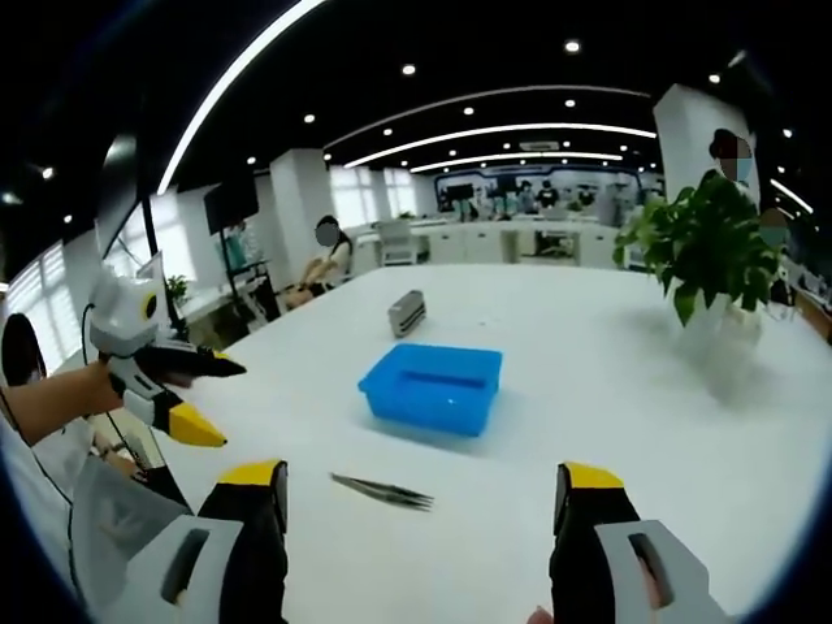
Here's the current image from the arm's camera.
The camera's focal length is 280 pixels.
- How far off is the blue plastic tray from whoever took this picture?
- Approx. 15.9 inches
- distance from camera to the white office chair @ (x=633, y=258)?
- Approx. 72.5 inches
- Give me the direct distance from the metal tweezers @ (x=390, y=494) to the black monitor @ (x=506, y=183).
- Approx. 230.2 inches
